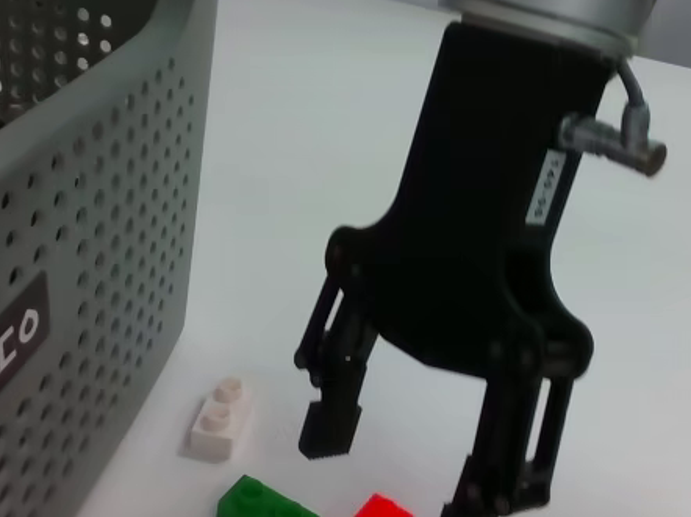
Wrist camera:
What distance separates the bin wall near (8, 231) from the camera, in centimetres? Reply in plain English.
The bin wall near (8, 231) is at a depth of 21.2 centimetres.

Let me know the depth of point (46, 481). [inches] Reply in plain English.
From where the picture was taken, point (46, 481) is about 10.6 inches away.

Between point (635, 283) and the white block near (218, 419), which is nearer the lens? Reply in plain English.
In the depth comparison of the white block near (218, 419) and point (635, 283), the closer one is the white block near (218, 419).

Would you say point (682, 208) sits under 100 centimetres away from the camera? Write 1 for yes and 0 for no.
1

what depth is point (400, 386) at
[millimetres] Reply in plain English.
Looking through the camera, point (400, 386) is about 392 millimetres away.

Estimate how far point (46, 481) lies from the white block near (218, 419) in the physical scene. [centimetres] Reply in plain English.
The 3D distance between the white block near (218, 419) and point (46, 481) comes to 8.6 centimetres.

